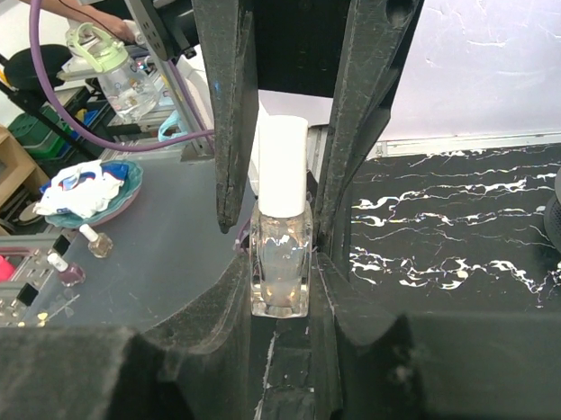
The depth of the bottle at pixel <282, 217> relative to the smooth matt white cap at pixel <85, 230>, from the camera's perspective: closer.
To sit at the horizontal centre of the frame, the smooth matt white cap at pixel <85, 230> should move right.
If the smooth matt white cap at pixel <85, 230> were picked up and set down at the bottle, it would have traveled across the image to the right.
